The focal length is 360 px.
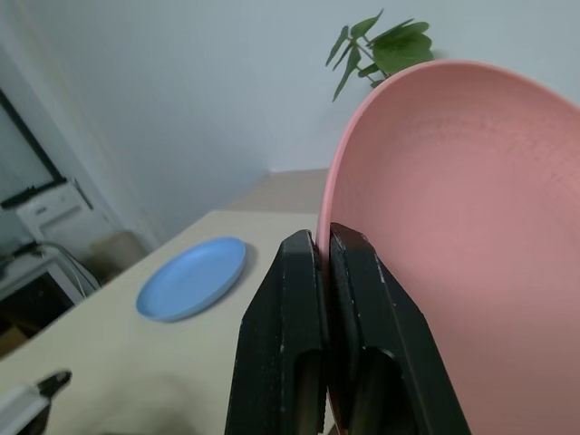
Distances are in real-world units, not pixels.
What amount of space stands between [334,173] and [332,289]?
1.31 inches

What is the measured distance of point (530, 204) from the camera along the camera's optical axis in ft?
0.525

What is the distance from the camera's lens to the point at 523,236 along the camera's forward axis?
0.498 ft

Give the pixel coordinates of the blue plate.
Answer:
[192, 278]

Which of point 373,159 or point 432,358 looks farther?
point 373,159

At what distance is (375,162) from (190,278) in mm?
522

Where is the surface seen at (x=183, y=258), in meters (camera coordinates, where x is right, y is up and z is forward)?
(-0.184, -0.074, 0.646)

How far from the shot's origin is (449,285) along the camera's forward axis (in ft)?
0.414

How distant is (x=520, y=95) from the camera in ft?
0.505

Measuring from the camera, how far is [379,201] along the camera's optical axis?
0.407 feet

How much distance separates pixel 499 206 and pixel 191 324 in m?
0.429

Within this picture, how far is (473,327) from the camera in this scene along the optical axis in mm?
121

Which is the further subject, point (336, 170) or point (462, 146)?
point (462, 146)

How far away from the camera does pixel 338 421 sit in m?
0.073

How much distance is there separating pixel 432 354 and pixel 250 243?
0.579m

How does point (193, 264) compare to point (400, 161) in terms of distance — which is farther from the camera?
point (193, 264)

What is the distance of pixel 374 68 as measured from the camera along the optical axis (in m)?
0.557

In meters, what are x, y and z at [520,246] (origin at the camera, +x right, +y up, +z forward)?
(0.098, -0.012, 0.149)
